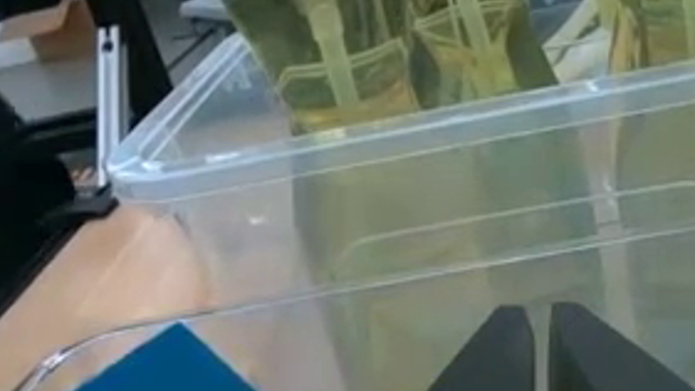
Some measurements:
Operator: Taking depth into account, what's the distance between pixel x=260, y=238 and pixel x=673, y=92 (mm)?
Robot: 132 millimetres
Operator: how far is pixel x=310, y=162 from pixel x=567, y=194 in real life
(in mm)
Robot: 77 millimetres
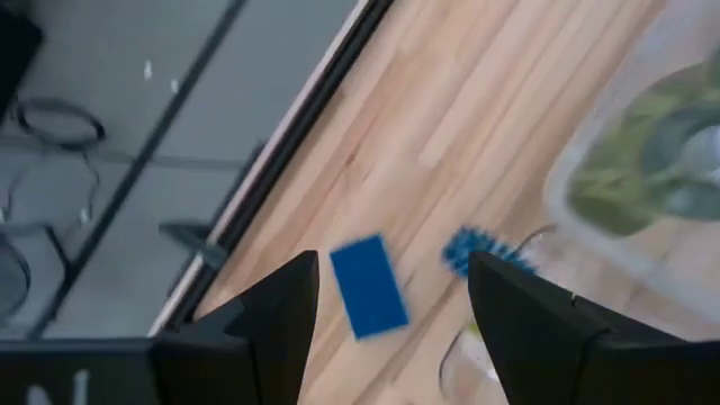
Operator: Taking depth into account, what's the distance between pixel x=87, y=275 and pixel x=612, y=65 (mm)?
Robot: 1924 millimetres
Operator: how far is pixel x=324, y=74 from pixel x=268, y=356 in real life
(in mm)
Robot: 422 millimetres
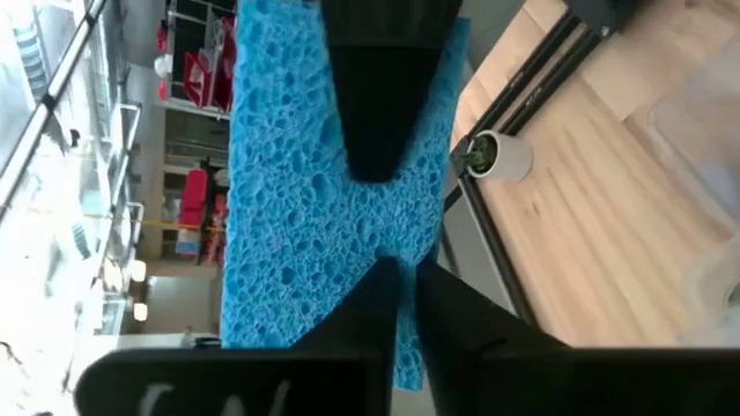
Operator: Taking depth into account, what's the distance between the small white round cup at x=497, y=156 and pixel x=304, y=138 (mm)?
Robot: 513 millimetres
Operator: how far is pixel x=148, y=252 from pixel x=542, y=130 in real life
(in mm)
Robot: 5298 millimetres
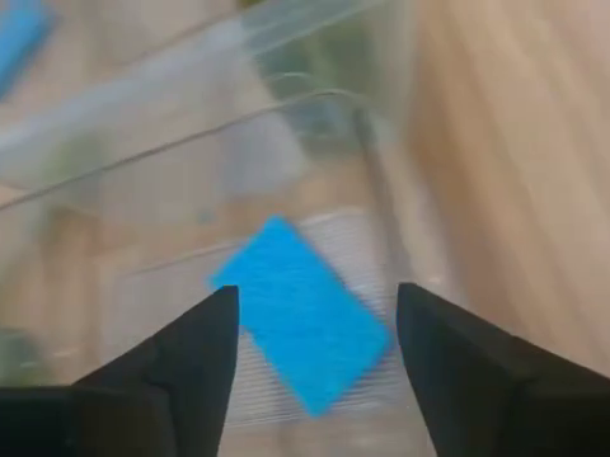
Operator: Taking depth into account, what's the distance between pixel x=561, y=437 and the blue sponge at x=304, y=323 (mm)?
Robot: 181 millimetres
Operator: how far is pixel x=322, y=331 from pixel x=428, y=315 in real life
(in mm)
Robot: 146 millimetres
